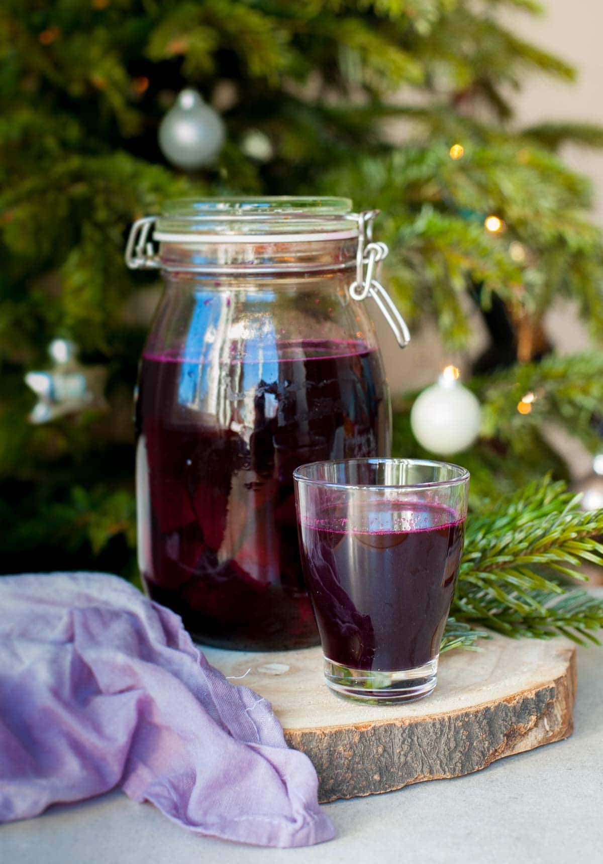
(1) Judge whether the metal wire clamp near (371, 281) lies more than 100 centimetres away from the camera. Reply YES or NO.
Solution: NO
(2) Please report the distance between the lens and the jar's glass lid near (256, 219). [centimetres]
Solution: 70.2 centimetres
(3) The glass jar near (250, 402) — depth (centimetres)?
Solution: 69.6 centimetres
(4) hey which is further back, the white ornament ball near (445, 416) or the drinking glass near (381, 567)
Solution: The white ornament ball
(5) What's the z-distance of the wooden slice board near (420, 729) from the camera (centimetres)?
Solution: 64.9 centimetres
(6) what is distance of the spot at (207, 272) to the camera
[centimetres]
Solution: 71.7 centimetres
